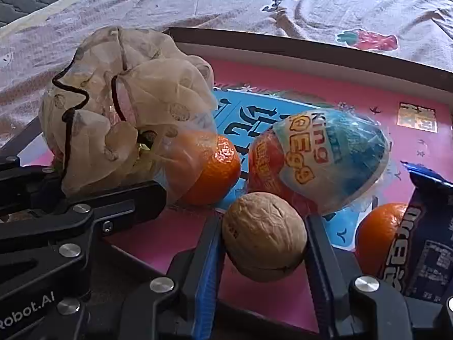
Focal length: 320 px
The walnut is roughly 1.1 inches across.
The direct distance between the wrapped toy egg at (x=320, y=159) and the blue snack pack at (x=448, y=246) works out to 2.4 inches.
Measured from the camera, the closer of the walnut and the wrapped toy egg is the walnut.
